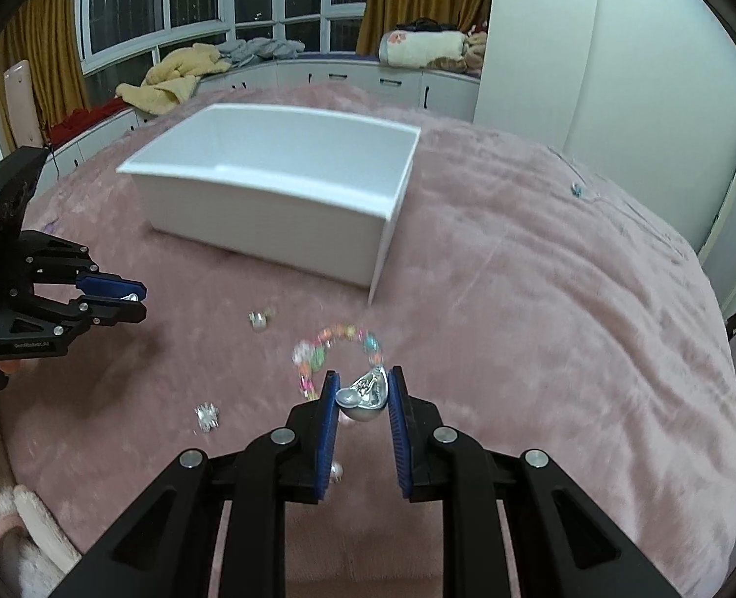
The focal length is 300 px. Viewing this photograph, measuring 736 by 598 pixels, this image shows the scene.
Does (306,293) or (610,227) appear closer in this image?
(306,293)

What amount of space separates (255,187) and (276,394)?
5.92 inches

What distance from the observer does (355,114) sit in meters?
0.57

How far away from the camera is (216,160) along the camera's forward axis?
14.60 inches

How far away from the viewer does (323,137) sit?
0.32m

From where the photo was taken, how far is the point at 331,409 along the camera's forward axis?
9.5 centimetres

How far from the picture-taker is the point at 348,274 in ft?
0.87

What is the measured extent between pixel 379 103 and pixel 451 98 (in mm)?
862

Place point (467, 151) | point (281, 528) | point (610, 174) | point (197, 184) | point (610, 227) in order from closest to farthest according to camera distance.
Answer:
1. point (281, 528)
2. point (197, 184)
3. point (610, 227)
4. point (467, 151)
5. point (610, 174)

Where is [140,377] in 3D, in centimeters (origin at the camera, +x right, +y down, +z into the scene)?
(-19.0, 6.6, 19.3)

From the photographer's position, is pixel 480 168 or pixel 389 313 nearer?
pixel 389 313

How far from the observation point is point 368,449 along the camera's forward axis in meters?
0.18

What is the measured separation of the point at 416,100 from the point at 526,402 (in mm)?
1612

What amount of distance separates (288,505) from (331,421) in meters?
0.12

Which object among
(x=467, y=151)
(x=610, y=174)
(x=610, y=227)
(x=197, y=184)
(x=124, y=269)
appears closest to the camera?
(x=197, y=184)

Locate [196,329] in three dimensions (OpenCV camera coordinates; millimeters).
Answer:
(-147, 26, 228)

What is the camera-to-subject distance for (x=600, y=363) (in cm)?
20.8

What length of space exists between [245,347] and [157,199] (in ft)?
0.61

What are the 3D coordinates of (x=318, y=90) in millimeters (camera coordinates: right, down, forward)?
(-114, -489, 579)

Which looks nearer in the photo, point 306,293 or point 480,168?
point 306,293

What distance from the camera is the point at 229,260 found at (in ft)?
0.93

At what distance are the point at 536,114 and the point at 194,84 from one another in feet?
5.46

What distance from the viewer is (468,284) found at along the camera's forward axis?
27.3 cm
